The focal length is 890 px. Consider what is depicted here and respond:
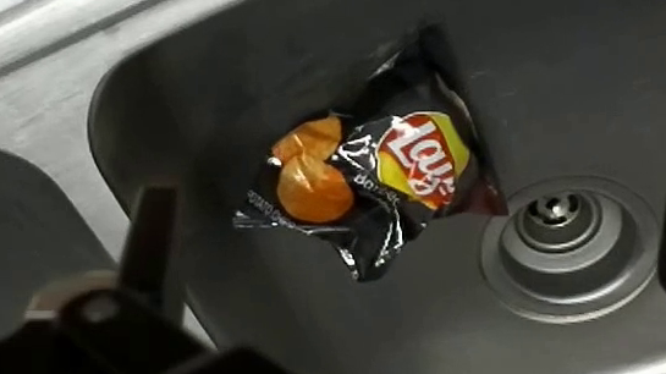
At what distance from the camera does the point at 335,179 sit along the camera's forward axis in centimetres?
50.7

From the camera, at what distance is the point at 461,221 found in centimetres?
58.8

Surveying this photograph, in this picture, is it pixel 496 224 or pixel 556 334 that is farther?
pixel 556 334

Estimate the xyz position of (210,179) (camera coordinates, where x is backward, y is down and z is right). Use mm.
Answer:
(-536, -5, -74)

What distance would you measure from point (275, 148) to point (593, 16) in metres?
0.192

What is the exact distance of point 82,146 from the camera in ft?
1.326

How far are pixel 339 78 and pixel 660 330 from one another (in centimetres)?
29.1

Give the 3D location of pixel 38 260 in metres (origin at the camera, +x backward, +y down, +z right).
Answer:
(-0.596, 0.050, -0.200)

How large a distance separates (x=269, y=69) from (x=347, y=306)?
0.186 meters

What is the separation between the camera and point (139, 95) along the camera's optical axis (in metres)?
0.450

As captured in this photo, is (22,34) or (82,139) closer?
(22,34)

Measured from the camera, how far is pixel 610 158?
1.838 feet

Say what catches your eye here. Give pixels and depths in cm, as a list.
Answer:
- packet (383, 172): 50.2 cm

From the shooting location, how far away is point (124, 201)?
42.6 cm

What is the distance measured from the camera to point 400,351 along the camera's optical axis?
646 mm

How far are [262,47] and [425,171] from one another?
117 millimetres

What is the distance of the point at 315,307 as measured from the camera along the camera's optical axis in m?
0.611

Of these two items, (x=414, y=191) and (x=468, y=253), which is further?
(x=468, y=253)
